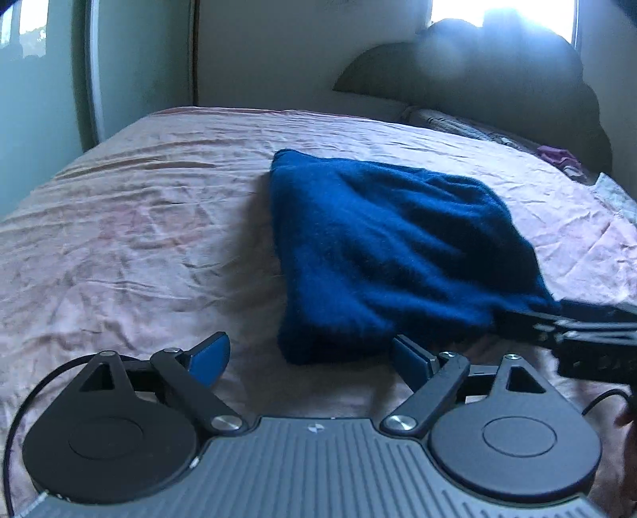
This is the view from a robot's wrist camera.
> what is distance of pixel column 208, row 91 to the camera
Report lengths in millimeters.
1316 mm
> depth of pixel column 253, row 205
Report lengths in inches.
10.8 in
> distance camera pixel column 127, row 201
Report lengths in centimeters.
26.7 cm
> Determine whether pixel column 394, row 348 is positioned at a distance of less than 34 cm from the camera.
yes
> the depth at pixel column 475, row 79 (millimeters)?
1146 mm
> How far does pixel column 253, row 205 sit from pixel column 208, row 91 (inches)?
57.4 in
